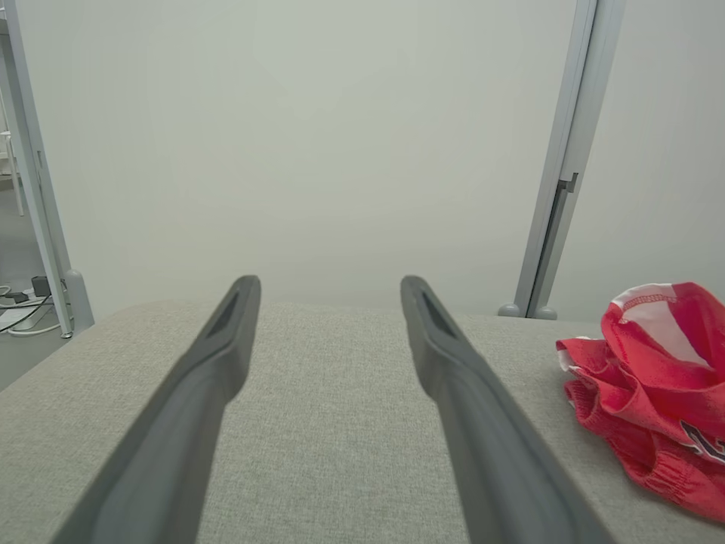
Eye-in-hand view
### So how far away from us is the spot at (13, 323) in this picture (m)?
1.06 m

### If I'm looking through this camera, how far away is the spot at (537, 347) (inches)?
16 in

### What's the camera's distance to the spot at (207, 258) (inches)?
31 in

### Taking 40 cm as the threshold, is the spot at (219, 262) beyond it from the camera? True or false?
true

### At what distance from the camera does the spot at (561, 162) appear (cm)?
66 cm

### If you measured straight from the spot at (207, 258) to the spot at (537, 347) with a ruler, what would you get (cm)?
65 cm

